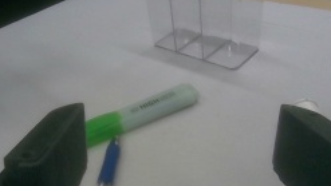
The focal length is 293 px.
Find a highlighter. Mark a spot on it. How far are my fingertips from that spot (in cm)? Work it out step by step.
Where the fingertips would meet: pixel (176, 118), depth ≈ 11.2 cm
Highlighter: pixel (145, 113), depth ≈ 27.1 cm
Forward = object depth − fingertip depth = 27.1 − 11.2 = 15.9 cm
Right of the fingertips ≈ -1.6 cm
Down from the fingertips ≈ 0.4 cm
Total distance = √(forward² + right² + down²) = √(15.9² + (-1.6)² + 0.4²) = 16.0 cm
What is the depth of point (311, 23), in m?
0.386
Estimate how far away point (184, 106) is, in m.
0.281
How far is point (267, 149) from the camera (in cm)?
23.3
